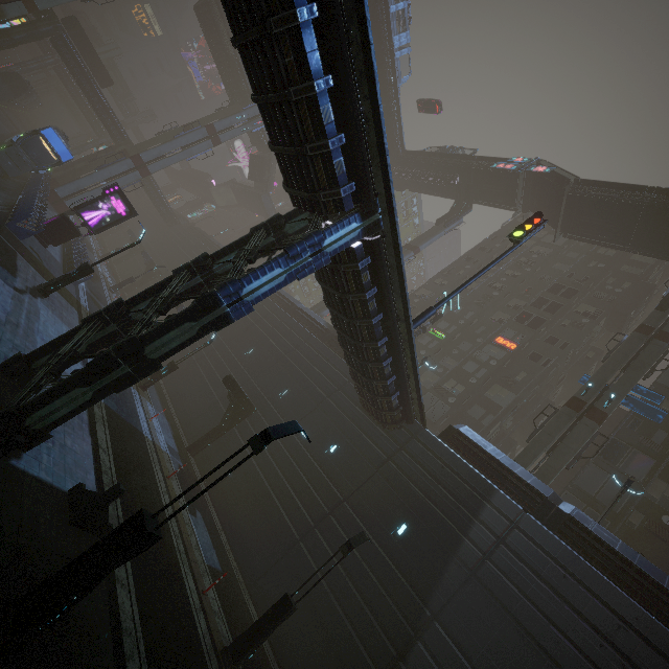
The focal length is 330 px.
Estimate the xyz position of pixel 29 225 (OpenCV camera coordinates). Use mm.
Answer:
(-17550, -6291, 19266)

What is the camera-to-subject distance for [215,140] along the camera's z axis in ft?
130

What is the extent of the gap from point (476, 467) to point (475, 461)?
586 mm

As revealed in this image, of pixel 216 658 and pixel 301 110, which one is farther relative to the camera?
pixel 216 658

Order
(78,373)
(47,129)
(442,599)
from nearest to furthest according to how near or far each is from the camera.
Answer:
(78,373)
(442,599)
(47,129)

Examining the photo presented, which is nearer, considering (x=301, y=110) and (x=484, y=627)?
(x=301, y=110)

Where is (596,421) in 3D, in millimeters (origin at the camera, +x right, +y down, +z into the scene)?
(16500, 5500, 21078)

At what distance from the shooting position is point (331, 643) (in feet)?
44.7

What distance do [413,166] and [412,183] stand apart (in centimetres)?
249

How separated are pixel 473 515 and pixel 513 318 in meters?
26.5

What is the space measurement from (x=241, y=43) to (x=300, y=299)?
6287 cm

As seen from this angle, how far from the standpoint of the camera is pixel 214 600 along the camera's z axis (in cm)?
1223

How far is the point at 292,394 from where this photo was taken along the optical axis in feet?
77.8

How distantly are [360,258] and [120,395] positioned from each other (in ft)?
46.4

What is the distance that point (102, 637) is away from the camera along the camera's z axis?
274 inches

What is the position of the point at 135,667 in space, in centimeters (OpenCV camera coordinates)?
(-429, 717, 721)

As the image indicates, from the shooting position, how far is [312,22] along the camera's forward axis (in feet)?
25.5

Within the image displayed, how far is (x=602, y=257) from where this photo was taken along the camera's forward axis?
39.4 metres

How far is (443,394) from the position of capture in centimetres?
3139

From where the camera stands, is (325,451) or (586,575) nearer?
(586,575)

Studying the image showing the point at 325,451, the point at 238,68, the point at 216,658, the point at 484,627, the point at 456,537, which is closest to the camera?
the point at 216,658

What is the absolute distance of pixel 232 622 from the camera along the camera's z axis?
12.4 meters

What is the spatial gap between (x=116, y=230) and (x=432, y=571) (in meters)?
73.9
